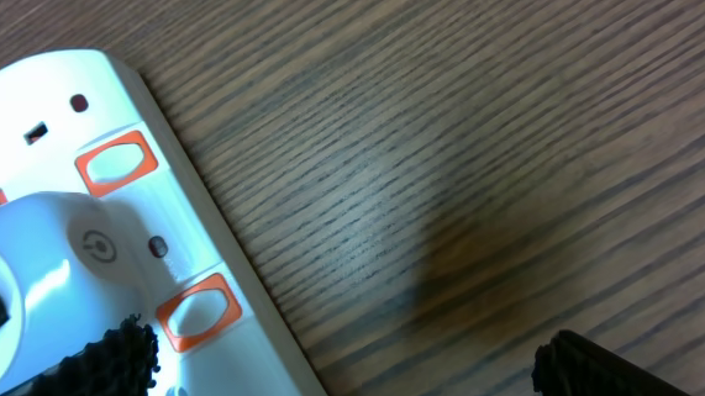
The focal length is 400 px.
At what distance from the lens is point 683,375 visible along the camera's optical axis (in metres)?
0.121

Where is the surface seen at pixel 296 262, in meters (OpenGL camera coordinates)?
(-0.020, -0.023, -0.143)

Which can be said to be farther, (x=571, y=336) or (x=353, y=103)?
(x=353, y=103)

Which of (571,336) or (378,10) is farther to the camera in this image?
(378,10)

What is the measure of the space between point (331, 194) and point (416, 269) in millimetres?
40

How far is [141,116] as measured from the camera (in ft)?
0.440

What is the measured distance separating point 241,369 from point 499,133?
112 millimetres

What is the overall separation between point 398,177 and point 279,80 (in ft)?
0.188

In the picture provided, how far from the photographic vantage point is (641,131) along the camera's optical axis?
12.9 centimetres

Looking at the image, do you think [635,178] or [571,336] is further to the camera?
[635,178]

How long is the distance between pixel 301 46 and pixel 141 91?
60 millimetres

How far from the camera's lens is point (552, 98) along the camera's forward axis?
135 mm

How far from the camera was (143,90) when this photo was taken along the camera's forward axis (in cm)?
14.8

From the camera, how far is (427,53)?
0.143 m

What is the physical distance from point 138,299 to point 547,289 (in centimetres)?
12.3

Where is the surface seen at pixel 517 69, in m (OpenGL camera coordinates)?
(0.057, 0.044, -0.138)

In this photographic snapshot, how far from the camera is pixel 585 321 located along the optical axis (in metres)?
0.127

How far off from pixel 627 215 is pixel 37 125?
19.4 cm

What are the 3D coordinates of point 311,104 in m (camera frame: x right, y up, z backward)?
(-0.015, 0.034, -0.148)

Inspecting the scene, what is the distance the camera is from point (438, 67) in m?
0.142

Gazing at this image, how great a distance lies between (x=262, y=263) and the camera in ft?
0.474
